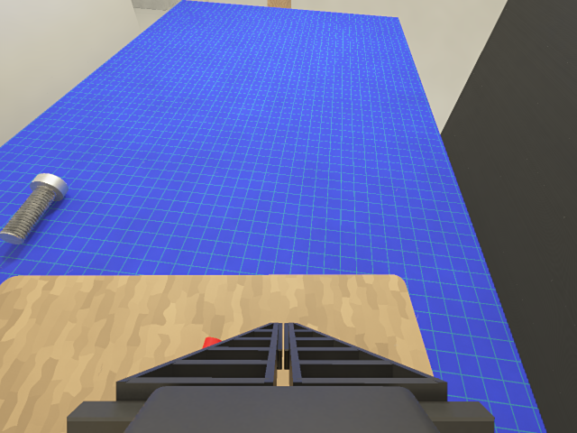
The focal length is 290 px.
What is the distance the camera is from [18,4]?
545 mm

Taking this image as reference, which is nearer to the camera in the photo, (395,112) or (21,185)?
(21,185)

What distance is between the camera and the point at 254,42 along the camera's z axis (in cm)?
64.7

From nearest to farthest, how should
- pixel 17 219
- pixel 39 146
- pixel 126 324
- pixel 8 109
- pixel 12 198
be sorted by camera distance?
pixel 126 324 < pixel 17 219 < pixel 12 198 < pixel 39 146 < pixel 8 109

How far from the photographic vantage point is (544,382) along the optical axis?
514mm

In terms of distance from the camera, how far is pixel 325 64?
1.932 ft

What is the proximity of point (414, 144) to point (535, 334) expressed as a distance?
0.438m

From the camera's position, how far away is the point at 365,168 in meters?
0.389

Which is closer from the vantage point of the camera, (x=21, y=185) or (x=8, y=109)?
(x=21, y=185)

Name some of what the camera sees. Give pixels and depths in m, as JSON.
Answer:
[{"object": "bolt", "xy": [33, 207], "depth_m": 0.299}]

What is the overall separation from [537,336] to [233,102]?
0.683m

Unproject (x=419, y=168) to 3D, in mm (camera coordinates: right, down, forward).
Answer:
(175, -64, 393)

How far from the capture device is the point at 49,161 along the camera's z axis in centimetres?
37.5

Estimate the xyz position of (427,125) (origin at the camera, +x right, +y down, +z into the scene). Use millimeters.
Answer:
(217, -141, 459)

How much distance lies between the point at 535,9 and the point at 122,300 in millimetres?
949

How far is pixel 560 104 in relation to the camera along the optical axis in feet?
1.801

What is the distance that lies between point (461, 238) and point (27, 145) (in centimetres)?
55.5

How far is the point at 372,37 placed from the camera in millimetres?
693
